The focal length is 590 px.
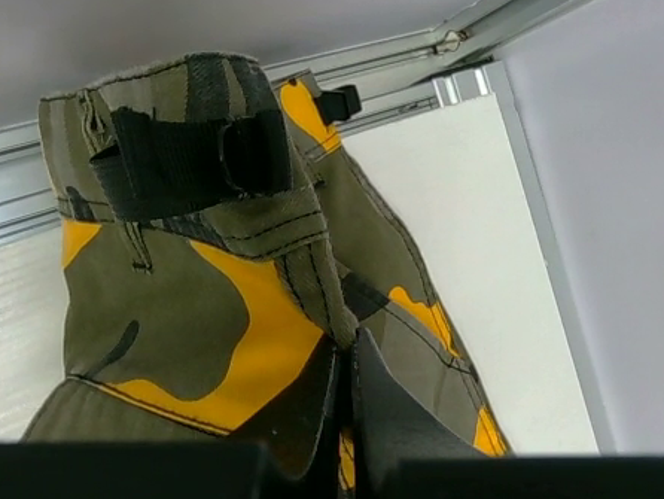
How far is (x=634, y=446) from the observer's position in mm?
444

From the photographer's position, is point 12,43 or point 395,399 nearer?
point 395,399

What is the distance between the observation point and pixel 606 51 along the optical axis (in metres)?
0.363

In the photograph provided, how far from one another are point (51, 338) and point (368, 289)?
0.162 meters

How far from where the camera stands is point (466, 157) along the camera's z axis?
39.9 centimetres

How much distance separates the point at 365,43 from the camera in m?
0.406

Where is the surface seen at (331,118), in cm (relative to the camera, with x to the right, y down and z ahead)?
(0.0, -7.4, 33.4)

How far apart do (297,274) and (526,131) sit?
34.5cm

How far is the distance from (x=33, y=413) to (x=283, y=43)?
236mm

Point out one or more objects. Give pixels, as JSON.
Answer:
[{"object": "cloth", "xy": [200, 312]}]

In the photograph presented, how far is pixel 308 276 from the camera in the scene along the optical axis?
0.143m

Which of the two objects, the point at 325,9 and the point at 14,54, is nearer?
the point at 14,54

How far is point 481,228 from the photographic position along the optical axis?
15.78 inches

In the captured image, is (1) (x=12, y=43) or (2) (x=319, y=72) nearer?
(1) (x=12, y=43)

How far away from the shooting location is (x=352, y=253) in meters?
0.331

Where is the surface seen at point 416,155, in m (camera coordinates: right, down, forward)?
(0.055, -0.061, 0.380)

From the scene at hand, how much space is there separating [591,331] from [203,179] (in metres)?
0.389

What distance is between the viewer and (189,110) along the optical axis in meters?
0.135
